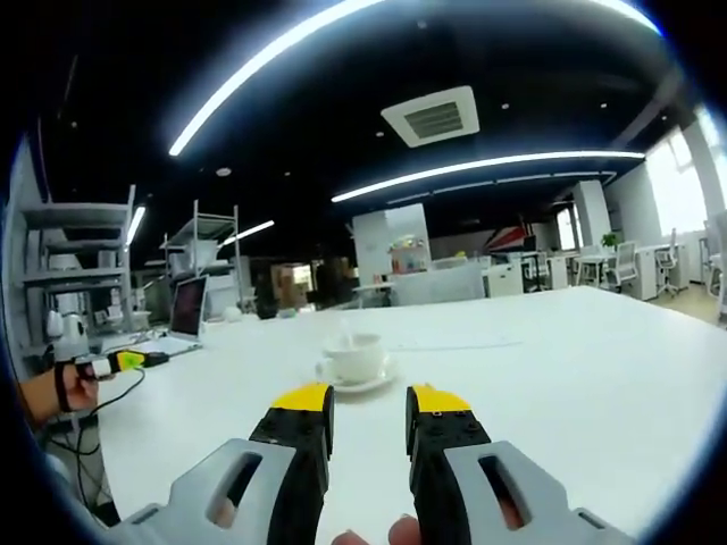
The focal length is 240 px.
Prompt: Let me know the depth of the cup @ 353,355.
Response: Around 12.8 in.

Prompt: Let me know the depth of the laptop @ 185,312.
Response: Around 28.4 in.

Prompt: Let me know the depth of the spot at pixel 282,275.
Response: Around 197.3 in.

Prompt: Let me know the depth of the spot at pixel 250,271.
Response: Around 194.9 in.

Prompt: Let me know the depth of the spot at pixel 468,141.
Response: Around 106.4 in.

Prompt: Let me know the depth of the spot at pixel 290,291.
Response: Around 197.6 in.

